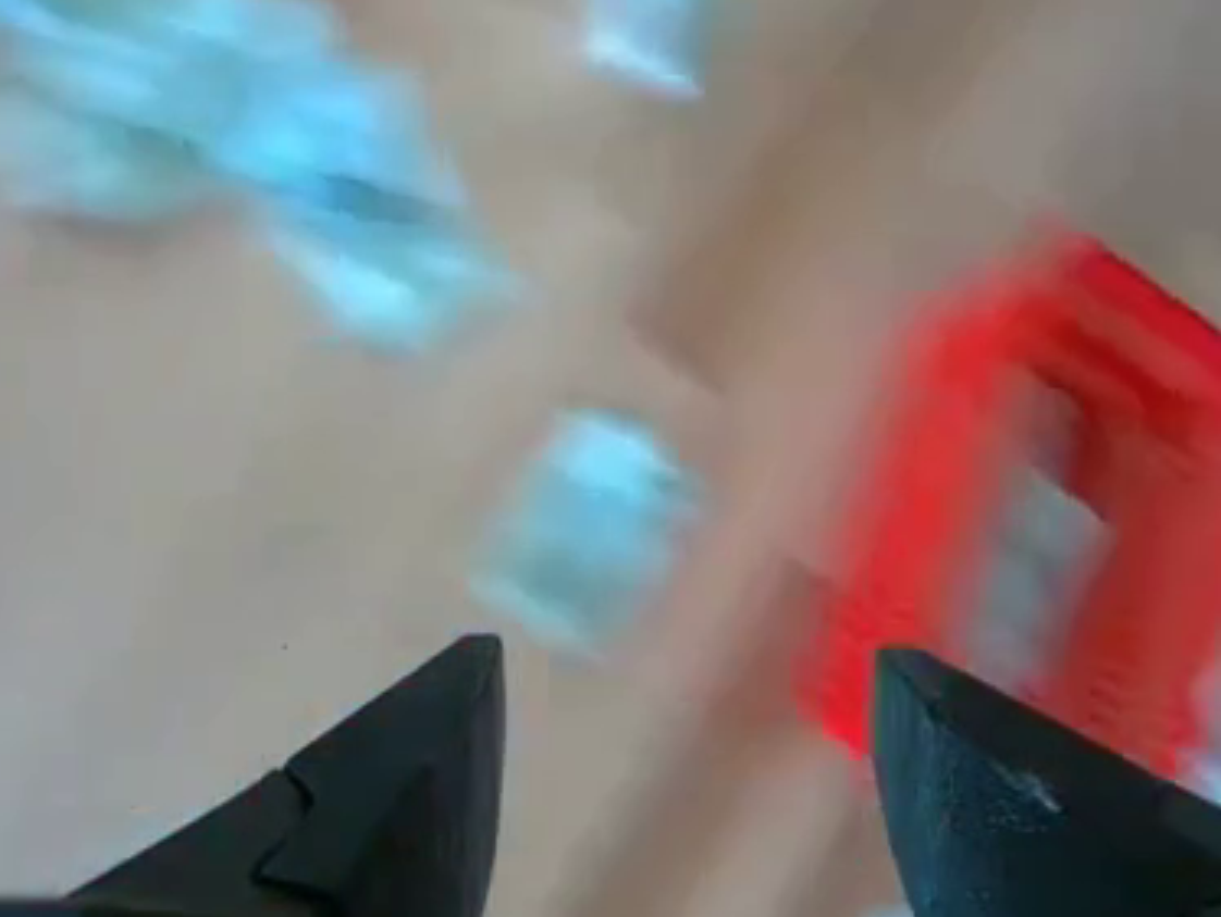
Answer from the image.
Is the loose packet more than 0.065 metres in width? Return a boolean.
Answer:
False
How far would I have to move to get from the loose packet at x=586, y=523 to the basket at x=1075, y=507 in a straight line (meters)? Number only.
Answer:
0.176
